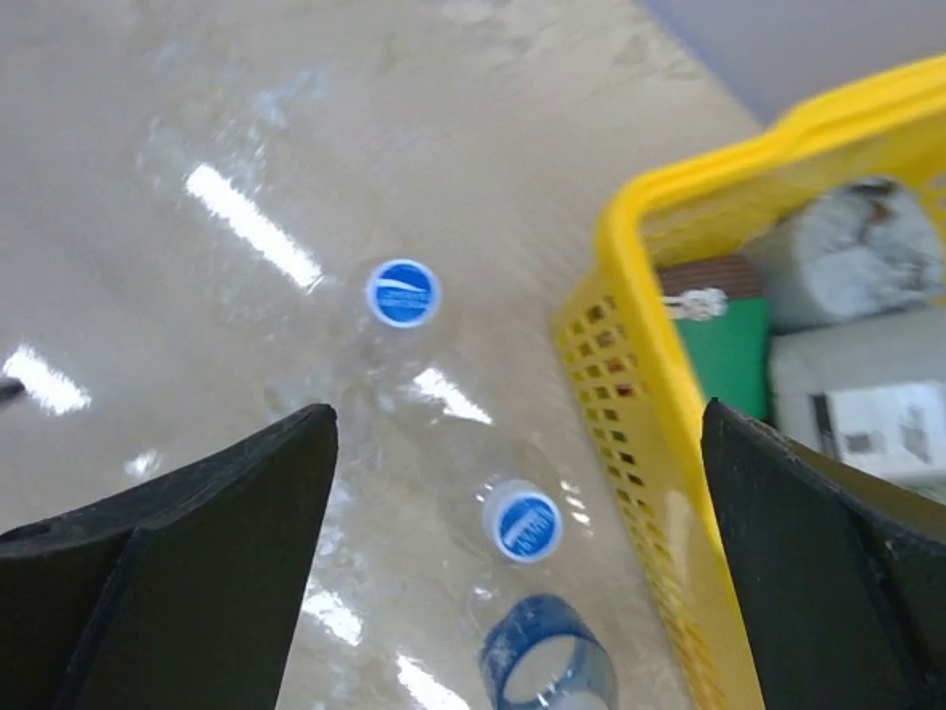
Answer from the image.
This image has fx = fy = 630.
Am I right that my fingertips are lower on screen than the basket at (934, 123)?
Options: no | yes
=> yes
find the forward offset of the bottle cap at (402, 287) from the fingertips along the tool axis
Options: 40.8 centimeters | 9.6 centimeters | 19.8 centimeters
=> 9.6 centimeters
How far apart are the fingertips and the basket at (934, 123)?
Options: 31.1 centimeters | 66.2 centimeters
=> 31.1 centimeters
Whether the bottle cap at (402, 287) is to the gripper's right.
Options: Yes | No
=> No
